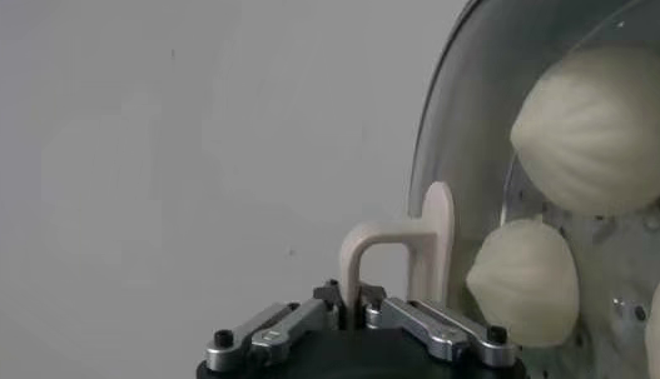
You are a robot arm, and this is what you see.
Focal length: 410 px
1. the camera and the steamed baozi at [604, 129] less than 10 centimetres apart?
[A] No [B] Yes
[A]
2. Who's closer to the camera, the surface at [566, 93] or the surface at [75, 10]?
[A] the surface at [566, 93] [B] the surface at [75, 10]
[A]
3. Measure how far the surface at [4, 69] and the surface at [204, 1] are from each other.
[A] 44.2 centimetres [B] 24.4 centimetres
[B]
4. Please compute the straight-line distance between the surface at [75, 10] and the steamed baozi at [604, 129].
[A] 51.8 centimetres [B] 86.7 centimetres
[A]
5. Report the point-to-point distance between the surface at [566, 93] and the surface at [532, 247].
[A] 19.7 centimetres [B] 9.5 centimetres
[B]
